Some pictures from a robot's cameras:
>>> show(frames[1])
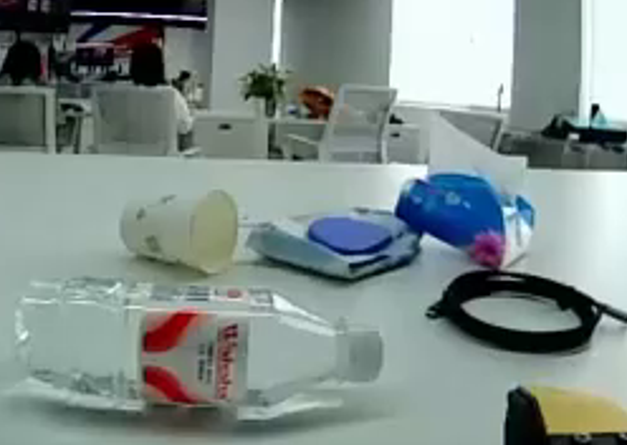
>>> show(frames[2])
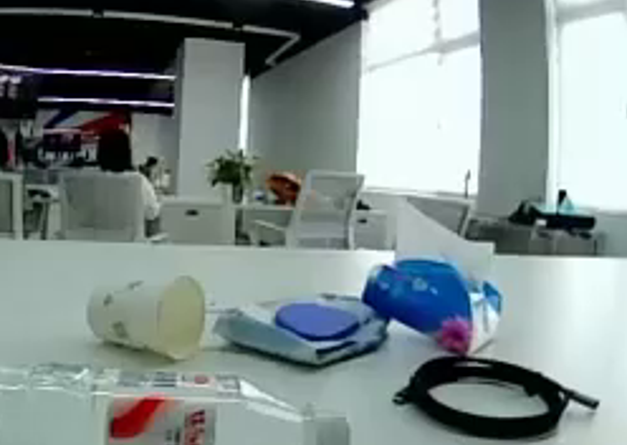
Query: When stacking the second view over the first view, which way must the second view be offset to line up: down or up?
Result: up
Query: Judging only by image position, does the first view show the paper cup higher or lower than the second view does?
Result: higher
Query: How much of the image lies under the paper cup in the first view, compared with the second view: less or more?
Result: more
